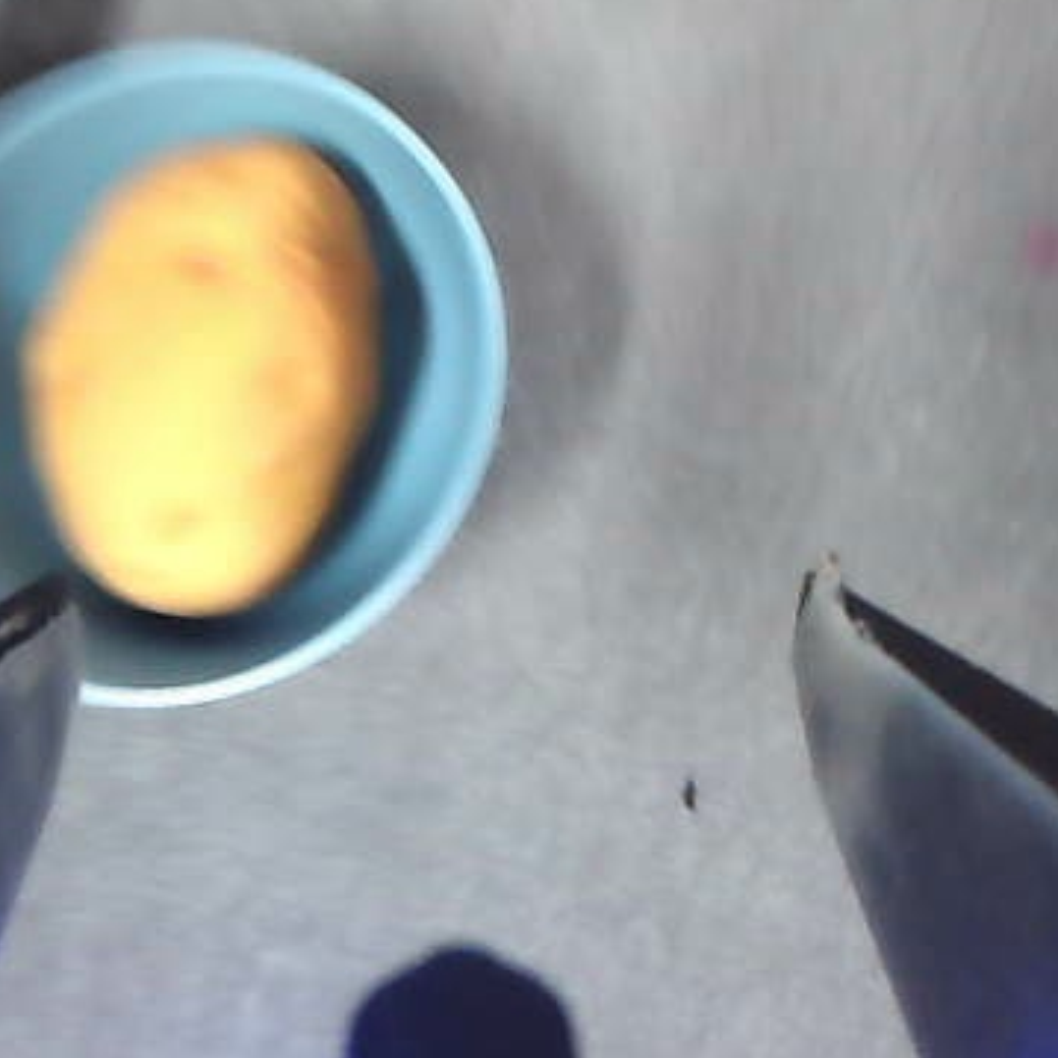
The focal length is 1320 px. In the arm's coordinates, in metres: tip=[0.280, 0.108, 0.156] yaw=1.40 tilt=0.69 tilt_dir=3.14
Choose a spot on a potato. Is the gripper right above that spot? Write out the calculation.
Potato: at (201, 340)
Going straight down, the gripper lands at: (526, 692)
Gap right in the picture ≈ -0.055 m
Gap up in the picture ≈ 0.058 m
Picture right, in the arm's axes = (cos(yaw), sin(yaw)) = (cos(1.40), sin(1.40)) = (0.170, 0.985)
Picture up, in the arm's axes = (-sin(yaw), cos(yaw)) = (-0.985, 0.170)
Move = gap right × picture right + gap up × picture up = -0.055 × (0.170, 0.985) + 0.058 × (-0.985, 0.170) = (-0.066, -0.044) m
New position = tip + move = (0.280, 0.108) + (-0.066, -0.044) = (0.214, 0.064) m
Distance to move = √((-0.066)² + (-0.044)²) = 0.079 m
Lined up (within 0.02 m)? 0.079 ≥ 0.02, so no
